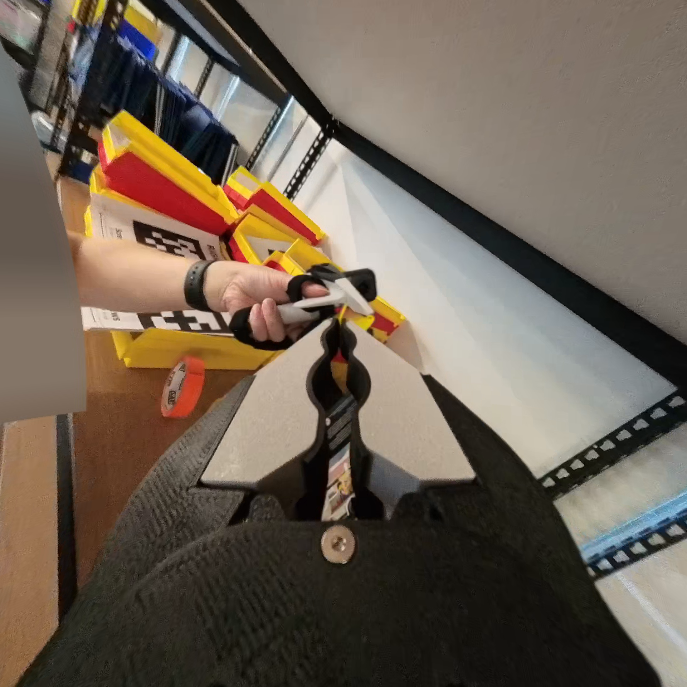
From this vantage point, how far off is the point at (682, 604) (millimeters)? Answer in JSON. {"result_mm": 439}
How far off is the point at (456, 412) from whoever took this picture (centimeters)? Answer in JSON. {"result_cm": 8.1}
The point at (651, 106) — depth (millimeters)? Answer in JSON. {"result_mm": 200}
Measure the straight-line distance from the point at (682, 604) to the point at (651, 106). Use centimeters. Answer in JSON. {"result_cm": 68.2}
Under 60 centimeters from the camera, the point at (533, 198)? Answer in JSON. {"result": true}
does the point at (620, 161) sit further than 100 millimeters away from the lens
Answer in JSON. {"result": true}
